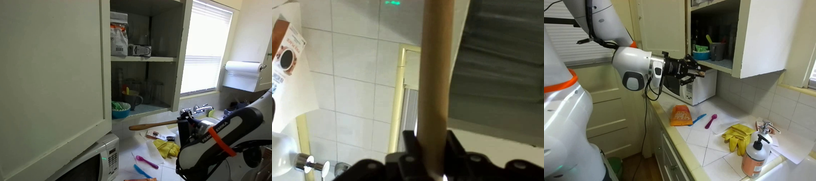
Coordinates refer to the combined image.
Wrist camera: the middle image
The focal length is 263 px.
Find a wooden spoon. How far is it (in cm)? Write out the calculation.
Pixel: (436, 69)
Opposite edges: (418, 90), (448, 92)
Size in the image = √((448 - 418)² + (92 - 90)²) = 30 px
Actual size ≈ 1.8 cm
Depth = focal length × actual size / size in the image = 263 × 1.8 / 30 = 15.8 cm
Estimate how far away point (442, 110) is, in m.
0.153
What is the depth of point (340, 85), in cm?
68.4
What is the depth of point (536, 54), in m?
0.356
